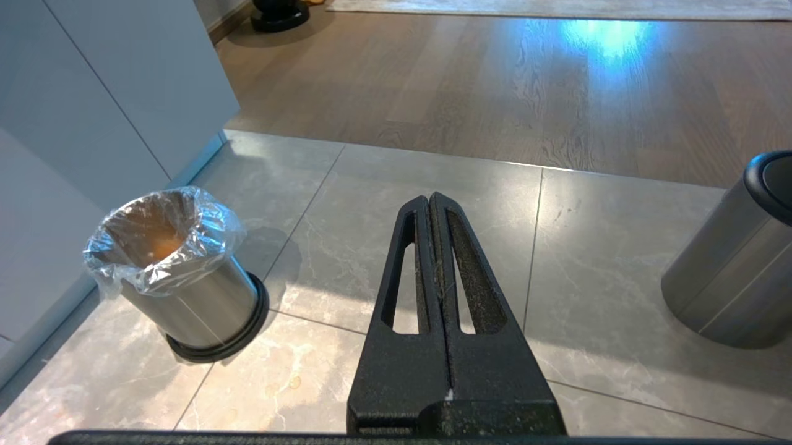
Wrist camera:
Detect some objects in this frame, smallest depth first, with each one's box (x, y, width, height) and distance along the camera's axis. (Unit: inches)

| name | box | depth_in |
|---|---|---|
| metal trash can | [661, 151, 131, 197] | 25.9 |
| white cabinet | [0, 0, 167, 210] | 29.6 |
| clear plastic bag | [84, 186, 162, 111] | 30.3 |
| metal trash can | [84, 187, 185, 175] | 30.9 |
| black round base | [166, 272, 103, 91] | 33.8 |
| white cabinet | [45, 0, 194, 178] | 36.7 |

